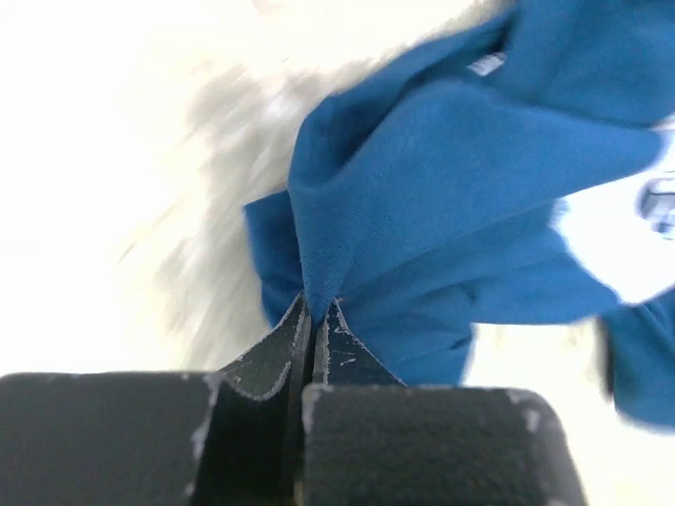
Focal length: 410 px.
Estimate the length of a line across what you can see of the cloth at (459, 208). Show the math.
Actual span ≈ 16.1 cm
Edge pixels: (459, 34), (459, 380)
Span in the image = 380 − 34 = 346 px
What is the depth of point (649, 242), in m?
0.21
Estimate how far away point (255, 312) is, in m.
0.18
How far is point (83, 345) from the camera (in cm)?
15.9
